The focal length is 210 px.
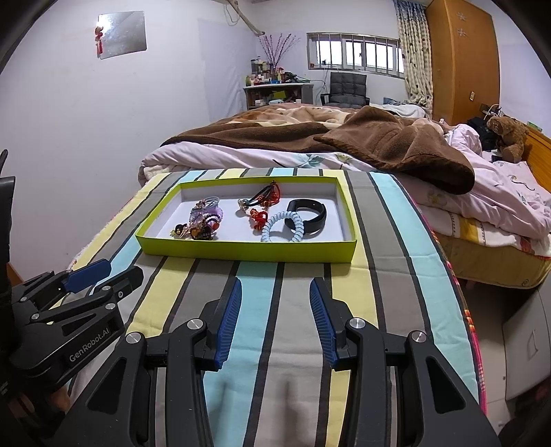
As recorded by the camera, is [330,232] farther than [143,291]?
Yes

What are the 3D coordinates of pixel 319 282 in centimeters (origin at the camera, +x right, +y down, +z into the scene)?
(2.5, 2.8, 11.2)

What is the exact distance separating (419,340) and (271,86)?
104.93 inches

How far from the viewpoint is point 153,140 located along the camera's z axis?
1.277m

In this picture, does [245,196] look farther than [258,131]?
No

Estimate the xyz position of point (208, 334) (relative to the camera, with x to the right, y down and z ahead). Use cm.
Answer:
(-2.6, 4.1, 7.3)

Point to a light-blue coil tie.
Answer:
[282,226]

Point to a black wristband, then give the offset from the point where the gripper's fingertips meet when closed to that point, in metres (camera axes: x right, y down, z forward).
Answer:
(306, 211), offset (0.046, -0.064, 0.178)

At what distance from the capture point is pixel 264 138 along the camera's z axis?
2.456 ft

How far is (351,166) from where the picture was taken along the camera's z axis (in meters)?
0.543

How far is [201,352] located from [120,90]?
5.171ft

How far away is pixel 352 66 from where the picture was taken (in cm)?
188.7

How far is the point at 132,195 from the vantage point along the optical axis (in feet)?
4.052

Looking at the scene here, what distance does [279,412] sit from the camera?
116mm

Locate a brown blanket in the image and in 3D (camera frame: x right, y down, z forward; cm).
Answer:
(395, 144), at (36.0, -25.4, 51.3)

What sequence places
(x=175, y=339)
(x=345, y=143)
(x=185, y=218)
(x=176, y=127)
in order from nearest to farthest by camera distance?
(x=175, y=339)
(x=185, y=218)
(x=345, y=143)
(x=176, y=127)

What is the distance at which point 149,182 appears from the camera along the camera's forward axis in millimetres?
454

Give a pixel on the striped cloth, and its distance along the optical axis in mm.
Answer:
(275, 292), 208 mm

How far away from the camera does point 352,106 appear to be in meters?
1.904

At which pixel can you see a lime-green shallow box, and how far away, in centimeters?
(240, 250), 23.2 centimeters

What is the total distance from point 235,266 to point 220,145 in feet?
2.027

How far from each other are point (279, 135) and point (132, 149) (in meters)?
1.075
